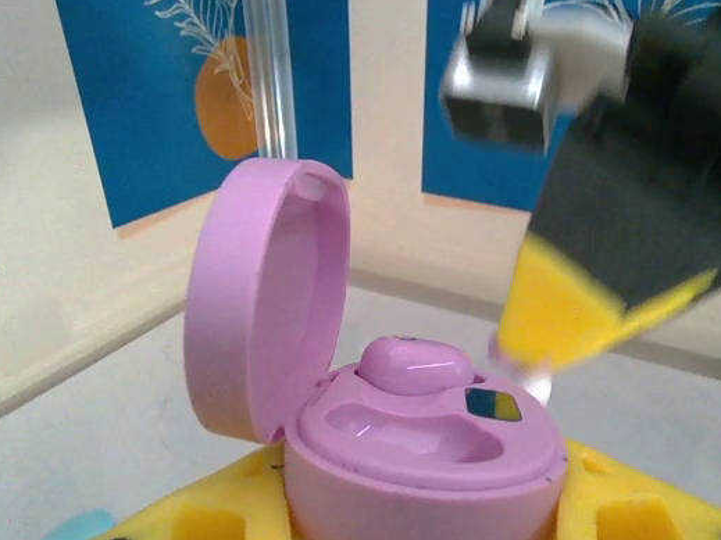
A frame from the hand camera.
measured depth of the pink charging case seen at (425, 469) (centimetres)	6.2
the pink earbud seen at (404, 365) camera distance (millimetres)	87
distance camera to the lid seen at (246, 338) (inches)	2.5
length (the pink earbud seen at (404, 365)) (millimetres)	19
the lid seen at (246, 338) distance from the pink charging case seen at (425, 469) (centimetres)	2.5
